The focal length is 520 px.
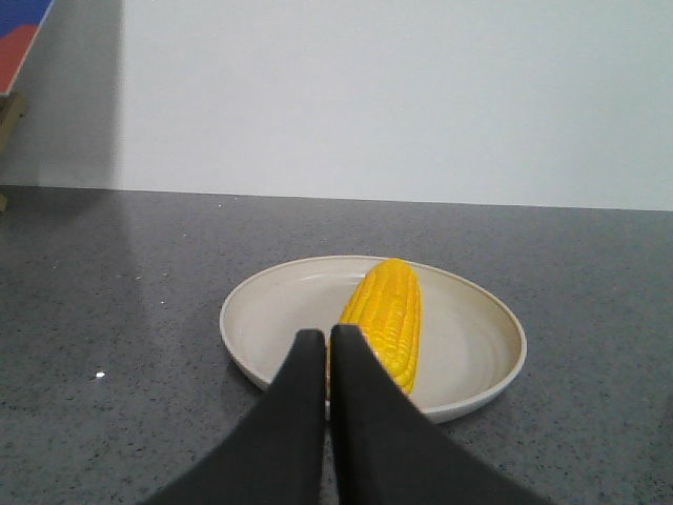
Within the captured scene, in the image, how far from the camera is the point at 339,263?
0.456 metres

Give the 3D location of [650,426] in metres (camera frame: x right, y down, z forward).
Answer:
(0.188, 0.113, 0.300)

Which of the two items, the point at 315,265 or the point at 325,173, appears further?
the point at 325,173

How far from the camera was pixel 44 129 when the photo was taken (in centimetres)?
67.5

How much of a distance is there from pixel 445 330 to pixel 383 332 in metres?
0.105

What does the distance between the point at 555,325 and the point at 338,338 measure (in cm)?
35.1

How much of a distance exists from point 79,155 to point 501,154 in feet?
1.809

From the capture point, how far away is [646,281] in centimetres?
48.9

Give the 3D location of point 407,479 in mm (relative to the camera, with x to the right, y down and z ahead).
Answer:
(10, 29, 62)

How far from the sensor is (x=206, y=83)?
0.647m

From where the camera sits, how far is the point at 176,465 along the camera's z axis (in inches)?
10.18

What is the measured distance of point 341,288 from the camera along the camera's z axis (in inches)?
16.92

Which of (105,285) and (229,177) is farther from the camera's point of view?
(229,177)

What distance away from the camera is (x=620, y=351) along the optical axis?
373 millimetres

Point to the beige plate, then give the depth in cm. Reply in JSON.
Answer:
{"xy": [494, 364], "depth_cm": 33.0}

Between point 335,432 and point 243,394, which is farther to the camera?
point 243,394

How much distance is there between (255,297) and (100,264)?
17.4 centimetres

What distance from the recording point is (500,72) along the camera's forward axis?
2.059 feet
